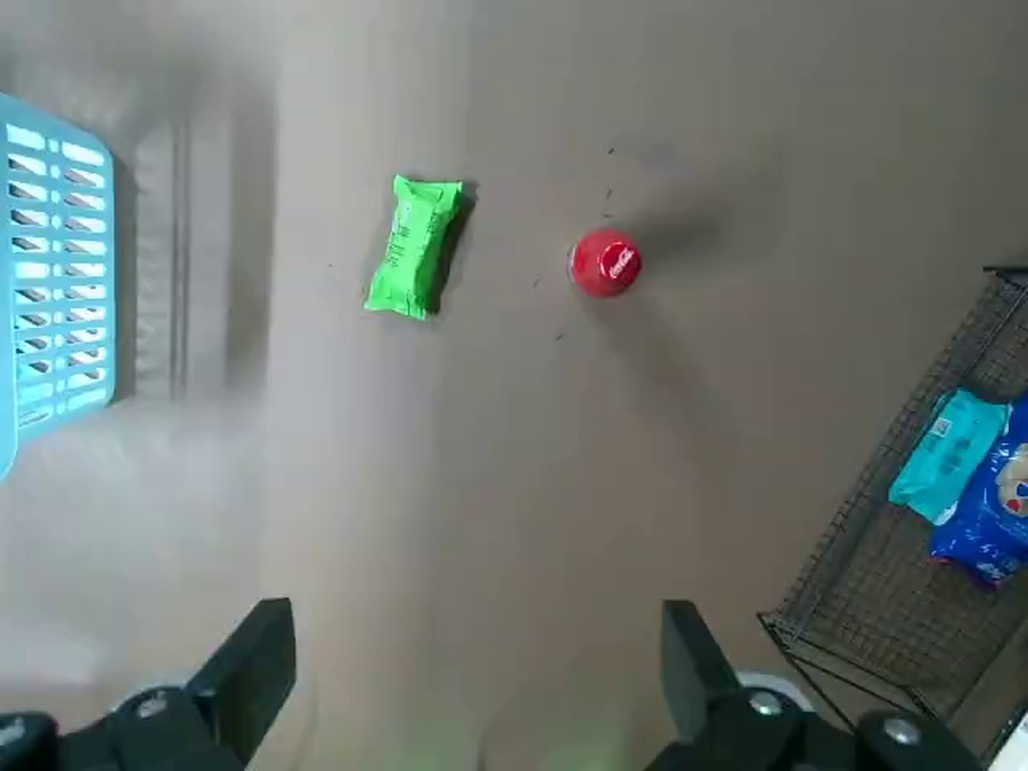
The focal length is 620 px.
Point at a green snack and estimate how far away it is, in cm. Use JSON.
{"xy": [413, 244], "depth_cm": 53.5}
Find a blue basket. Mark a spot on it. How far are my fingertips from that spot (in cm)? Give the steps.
Where the fingertips would meet: pixel (482, 606), depth ≈ 15.6 cm
Blue basket: pixel (58, 289), depth ≈ 49.5 cm
Forward = object depth - fingertip depth = 49.5 - 15.6 = 33.9 cm
Right of the fingertips ≈ -35.8 cm
Down from the fingertips ≈ -13.4 cm
Straight-line distance = sqrt(forward^2 + right^2 + down^2) = sqrt(33.9^2 + (-35.8)^2 + (-13.4)^2) = 51.1 cm
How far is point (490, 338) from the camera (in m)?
0.585
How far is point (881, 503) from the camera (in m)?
0.603
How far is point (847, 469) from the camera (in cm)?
59.9
